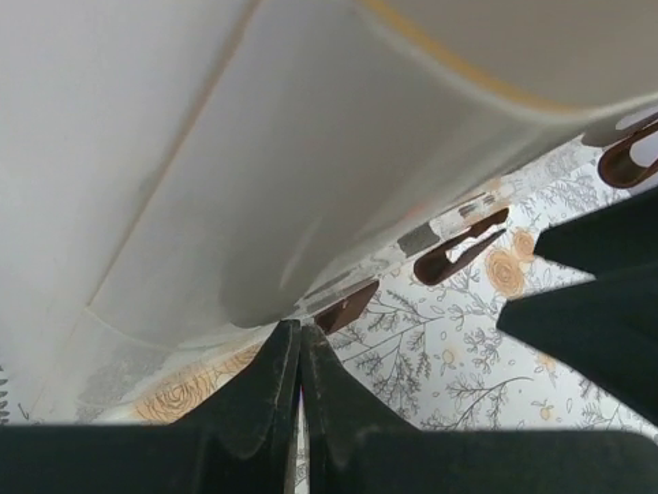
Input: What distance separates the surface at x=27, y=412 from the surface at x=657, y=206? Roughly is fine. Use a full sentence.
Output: Between the surface at x=27, y=412 and the surface at x=657, y=206, the distance is 262 millimeters.
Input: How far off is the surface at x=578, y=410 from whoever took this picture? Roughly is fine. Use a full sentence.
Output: The distance from the camera to the surface at x=578, y=410 comes out to 388 millimeters.
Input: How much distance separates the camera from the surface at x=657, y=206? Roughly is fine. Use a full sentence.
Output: Relative to the camera, the surface at x=657, y=206 sits at a depth of 210 millimeters.
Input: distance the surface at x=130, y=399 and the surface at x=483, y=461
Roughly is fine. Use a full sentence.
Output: The segment joining the surface at x=130, y=399 and the surface at x=483, y=461 has a length of 208 millimeters.
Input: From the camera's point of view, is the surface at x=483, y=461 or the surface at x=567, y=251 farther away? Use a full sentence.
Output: Out of the surface at x=567, y=251 and the surface at x=483, y=461, the one further from the camera is the surface at x=567, y=251.
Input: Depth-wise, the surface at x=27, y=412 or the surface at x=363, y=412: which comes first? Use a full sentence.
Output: The nearer to the camera, of the surface at x=27, y=412 and the surface at x=363, y=412, is the surface at x=363, y=412.
